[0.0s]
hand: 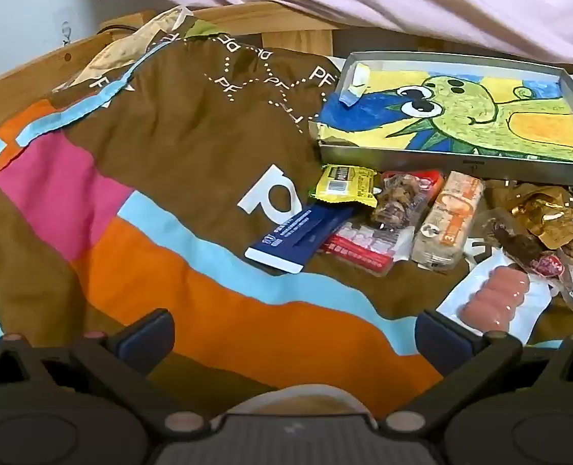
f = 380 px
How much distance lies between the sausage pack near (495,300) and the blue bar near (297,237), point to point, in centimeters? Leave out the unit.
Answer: 15.2
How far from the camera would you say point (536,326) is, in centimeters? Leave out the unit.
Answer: 20.5
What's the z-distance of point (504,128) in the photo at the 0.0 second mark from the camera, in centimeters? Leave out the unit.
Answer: 40.9
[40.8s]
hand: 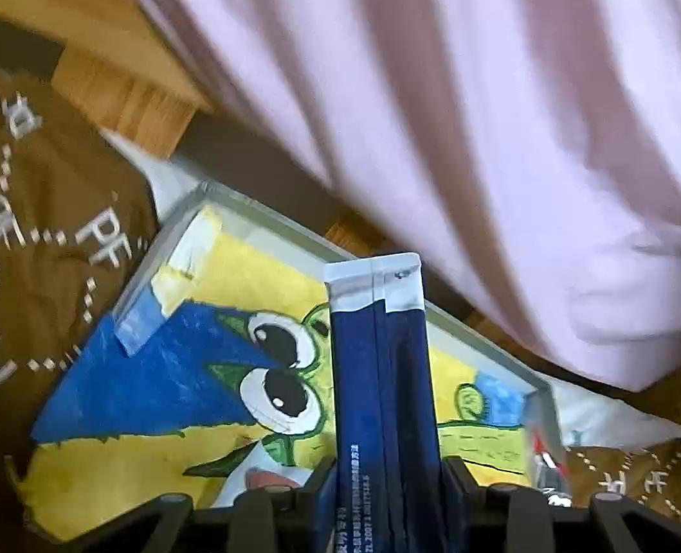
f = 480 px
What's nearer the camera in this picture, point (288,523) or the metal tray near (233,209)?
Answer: point (288,523)
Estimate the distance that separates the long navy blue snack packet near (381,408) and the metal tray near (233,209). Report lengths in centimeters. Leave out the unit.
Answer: 23.1
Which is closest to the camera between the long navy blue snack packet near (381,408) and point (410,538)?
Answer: point (410,538)
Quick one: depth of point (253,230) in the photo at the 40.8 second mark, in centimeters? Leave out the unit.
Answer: 34.9
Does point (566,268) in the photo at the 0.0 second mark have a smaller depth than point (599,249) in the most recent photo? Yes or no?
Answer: yes
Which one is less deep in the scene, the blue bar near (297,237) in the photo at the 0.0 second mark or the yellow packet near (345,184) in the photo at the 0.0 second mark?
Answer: blue bar
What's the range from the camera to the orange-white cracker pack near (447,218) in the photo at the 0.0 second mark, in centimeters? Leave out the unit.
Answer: 27.5
